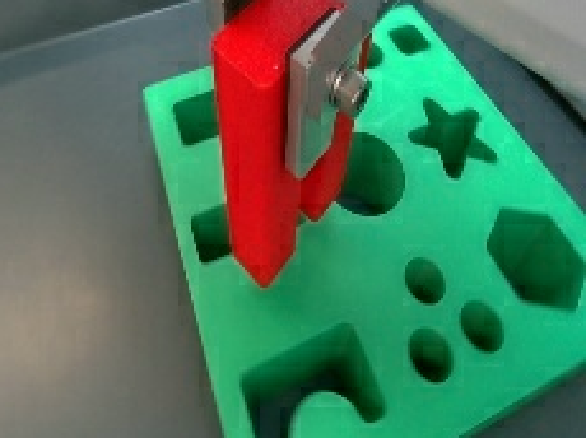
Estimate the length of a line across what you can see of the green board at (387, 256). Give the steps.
Physical size ≈ 22.5 cm
Opposite edges: (197, 315), (570, 200)
Apparent size = √((570 − 197)² + (315 − 200)²) = 390 px
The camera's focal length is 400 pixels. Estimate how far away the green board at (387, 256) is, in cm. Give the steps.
Distance from the camera = focal length × physical size / apparent size = 400 × 22.5 / 390 = 23.1 cm
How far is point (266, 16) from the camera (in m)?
0.126
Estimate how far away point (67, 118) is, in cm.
34.0
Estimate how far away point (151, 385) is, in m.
0.236
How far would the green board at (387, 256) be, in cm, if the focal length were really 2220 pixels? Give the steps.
Distance from the camera = focal length × physical size / apparent size = 2220 × 22.5 / 390 = 128.1 cm
